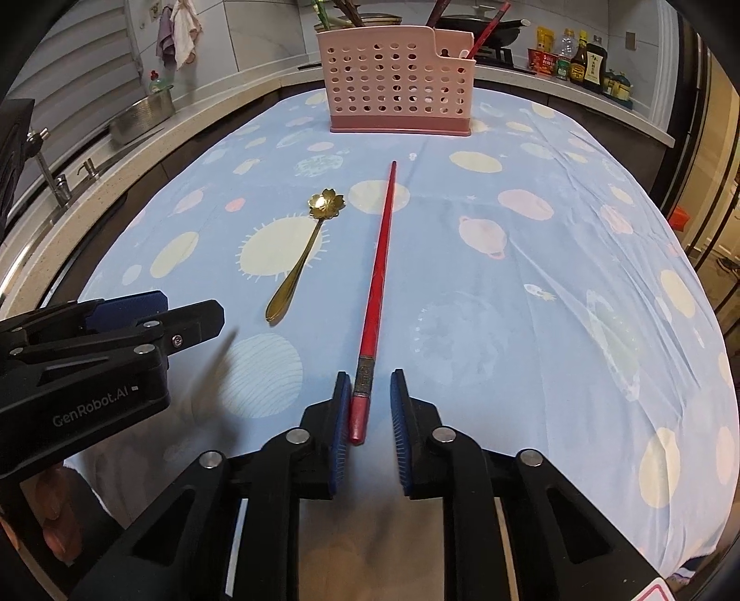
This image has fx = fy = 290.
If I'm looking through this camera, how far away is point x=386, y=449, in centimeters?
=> Approximately 10.9 centimeters.
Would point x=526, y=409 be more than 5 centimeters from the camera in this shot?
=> Yes.
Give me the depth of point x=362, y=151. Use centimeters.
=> Approximately 27.1 centimeters.
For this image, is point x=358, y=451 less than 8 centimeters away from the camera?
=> No.
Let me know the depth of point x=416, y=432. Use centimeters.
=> Approximately 8.1 centimeters.
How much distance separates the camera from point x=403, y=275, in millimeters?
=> Approximately 163 millimeters.
